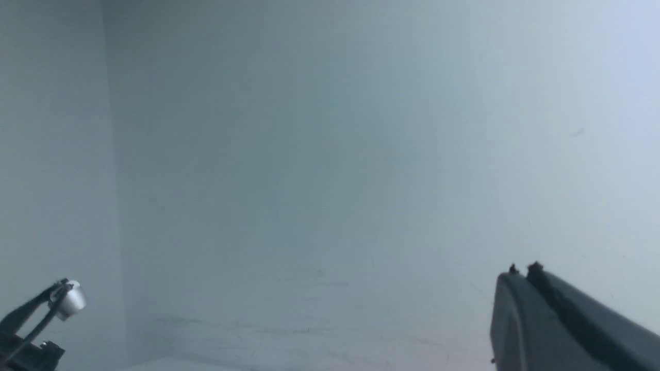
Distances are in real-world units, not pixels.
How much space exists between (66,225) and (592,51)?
897mm

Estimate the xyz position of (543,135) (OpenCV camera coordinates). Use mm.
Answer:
(262, -76, 605)

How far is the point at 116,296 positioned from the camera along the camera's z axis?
0.944 metres

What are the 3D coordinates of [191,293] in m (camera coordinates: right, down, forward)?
(-0.277, 0.186, 0.878)

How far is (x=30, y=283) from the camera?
803 mm

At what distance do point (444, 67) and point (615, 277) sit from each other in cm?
34.8

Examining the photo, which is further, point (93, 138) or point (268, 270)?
point (93, 138)

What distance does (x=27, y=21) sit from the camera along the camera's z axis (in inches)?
33.04

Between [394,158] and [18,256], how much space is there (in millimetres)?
648

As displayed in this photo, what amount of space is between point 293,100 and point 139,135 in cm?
35.2

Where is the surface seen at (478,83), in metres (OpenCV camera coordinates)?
(0.189, -0.150, 0.637)

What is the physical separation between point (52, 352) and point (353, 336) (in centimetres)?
42.3

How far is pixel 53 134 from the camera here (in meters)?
0.863

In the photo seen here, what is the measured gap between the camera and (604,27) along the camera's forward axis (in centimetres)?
57.2

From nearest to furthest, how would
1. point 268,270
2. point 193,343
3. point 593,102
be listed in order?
point 593,102, point 268,270, point 193,343

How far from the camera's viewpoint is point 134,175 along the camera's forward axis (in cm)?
92.9

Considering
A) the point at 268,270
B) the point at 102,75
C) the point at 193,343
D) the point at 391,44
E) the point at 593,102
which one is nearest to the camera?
the point at 593,102

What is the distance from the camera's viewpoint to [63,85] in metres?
0.889

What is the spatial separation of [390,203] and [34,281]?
2.056 feet

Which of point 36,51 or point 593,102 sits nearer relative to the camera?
point 593,102

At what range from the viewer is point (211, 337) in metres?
0.857

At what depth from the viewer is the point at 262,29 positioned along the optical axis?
2.580 ft

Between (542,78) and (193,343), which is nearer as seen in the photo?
(542,78)
